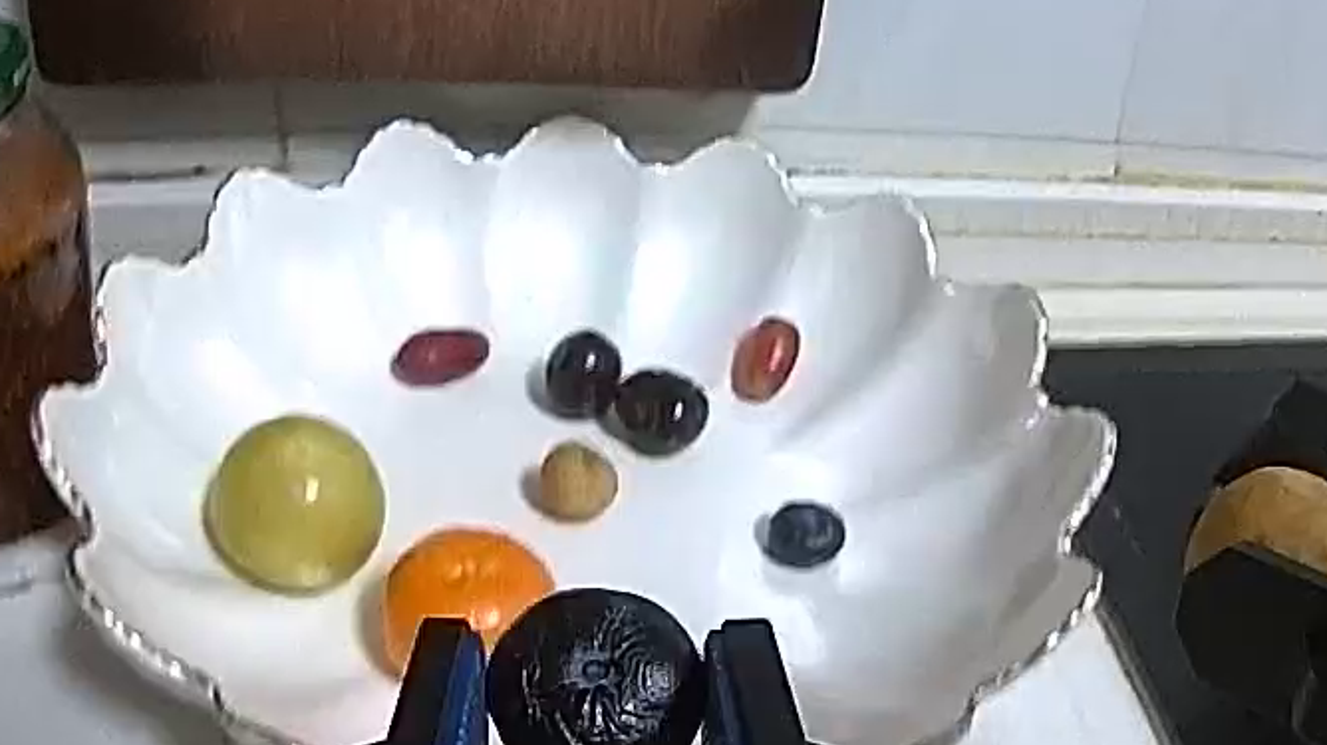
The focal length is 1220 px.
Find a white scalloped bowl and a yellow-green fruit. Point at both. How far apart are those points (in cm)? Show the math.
White scalloped bowl: at (908, 414), depth ≈ 38.1 cm
Yellow-green fruit: at (291, 513), depth ≈ 31.1 cm
Difference across the image ≈ 18.1 cm
Depth difference = 38.1 - 31.1 = 7.0 cm
Straight-line distance = √(difference across the image² + depth difference²) = √(18.1² + 7.0²) = 19.4 cm
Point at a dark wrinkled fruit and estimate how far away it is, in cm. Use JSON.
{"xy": [589, 682], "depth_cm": 11.6}
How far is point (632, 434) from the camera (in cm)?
38.2
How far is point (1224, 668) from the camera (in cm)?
13.2
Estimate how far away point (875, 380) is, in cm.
39.5
